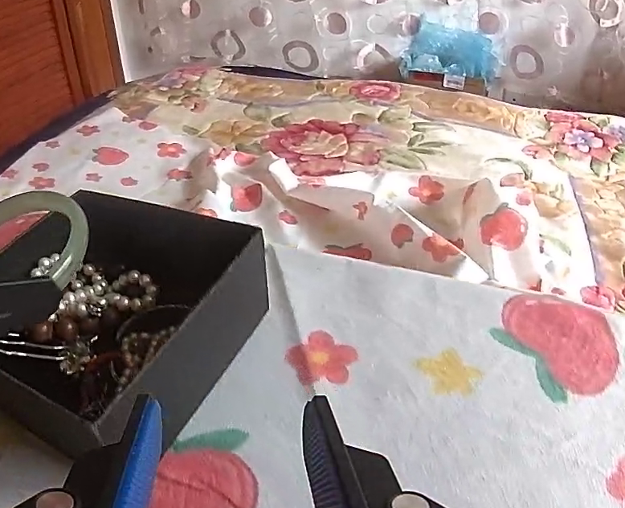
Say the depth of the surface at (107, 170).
~917 mm

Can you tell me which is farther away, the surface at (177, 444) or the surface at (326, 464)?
the surface at (177, 444)

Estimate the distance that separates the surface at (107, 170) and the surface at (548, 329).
~876 mm

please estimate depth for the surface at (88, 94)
~1289 mm

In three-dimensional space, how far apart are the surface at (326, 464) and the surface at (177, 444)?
~133 mm

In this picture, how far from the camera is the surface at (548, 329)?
~259 mm

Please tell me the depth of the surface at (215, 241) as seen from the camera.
~246 mm

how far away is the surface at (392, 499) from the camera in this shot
~80 mm

